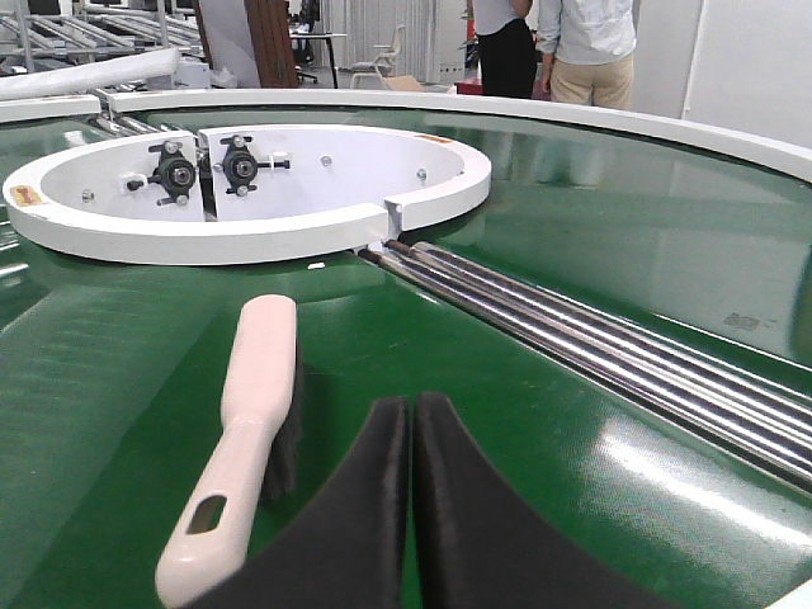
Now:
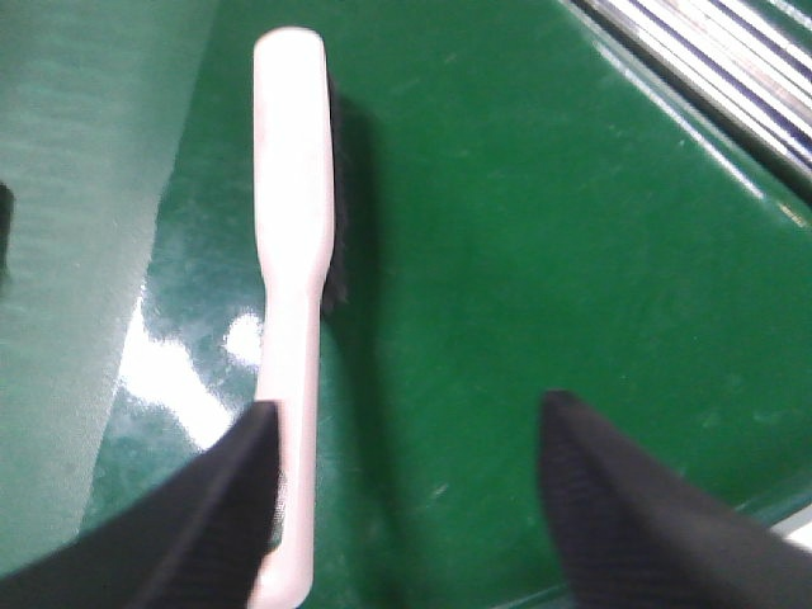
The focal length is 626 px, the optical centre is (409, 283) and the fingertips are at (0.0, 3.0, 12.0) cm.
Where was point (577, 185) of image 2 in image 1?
[504, 416]
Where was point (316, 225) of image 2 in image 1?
[276, 387]
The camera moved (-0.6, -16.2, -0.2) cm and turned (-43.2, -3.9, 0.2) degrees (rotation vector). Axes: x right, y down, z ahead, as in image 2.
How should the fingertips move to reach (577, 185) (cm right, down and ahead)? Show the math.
Match in image 1: (504, 416)
Lens distortion: small
With the camera's turn undone = (504, 416) rotated by (43.2, 3.9, -0.2) degrees = (567, -99)
Parallax in y = -99 - 185 = -284 px
Pixels from centre = -99 - 283 = -382 px
Depth = (focal length * move down - pixels from centre * move ahead) / parallax = (626 * (-16.2) - (-382) * (-0.2)) / (-284) = (-10141.2 - 76.4) / (-284) = -10217.6 / (-284) = 36.0 cm
Right of the camera = (x - centre x) * depth / focal length = (577 - 409) * 36.0 / 626 = 9.7 cm
Down from the camera = (y - centre y) * depth / focal length = (185 - 283) * 36.0 / 626 = -5.6 cm
From the fingertips = (right, down, depth) - fingertips = (9.7, -5.6, 36.0) - (0.0, 3.0, 12.0) = (9.7, -8.6, 24.0) cm
Would the fingertips close on that exact spot? no
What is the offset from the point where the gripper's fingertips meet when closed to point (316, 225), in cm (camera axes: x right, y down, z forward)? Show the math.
Match in image 1: (276, 387)
Lens distortion: small
With the camera's turn undone = (276, 387) rotated by (43.2, 3.9, -0.2) degrees = (301, -133)
Parallax in y = -133 - 225 = -358 px
Pixels from centre = -133 - 283 = -416 px
Depth = (focal length * move down - pixels from centre * move ahead) / parallax = (626 * (-16.2) - (-416) * (-0.2)) / (-358) = (-10141.2 - 83.2) / (-358) = -10224.4 / (-358) = 28.6 cm
Right of the camera = (x - centre x) * depth / focal length = (316 - 409) * 28.6 / 626 = -4.2 cm
Down from the camera = (y - centre y) * depth / focal length = (225 - 283) * 28.6 / 626 = -2.6 cm
From the fingertips = (right, down, depth) - fingertips = (-4.2, -2.6, 28.6) - (0.0, 3.0, 12.0) = (-4.2, -5.6, 16.6) cm
Would the fingertips close on that exact spot? no
